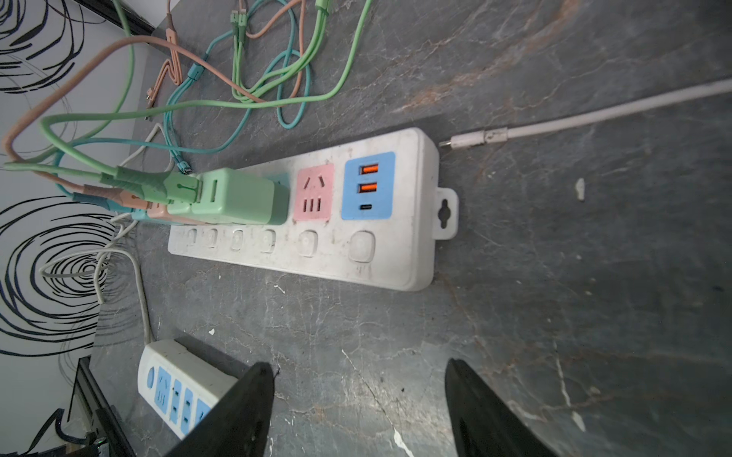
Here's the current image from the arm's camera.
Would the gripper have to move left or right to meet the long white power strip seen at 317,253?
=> The long white power strip seen at 317,253? left.
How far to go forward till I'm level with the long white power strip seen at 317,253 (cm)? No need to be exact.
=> 7 centimeters.
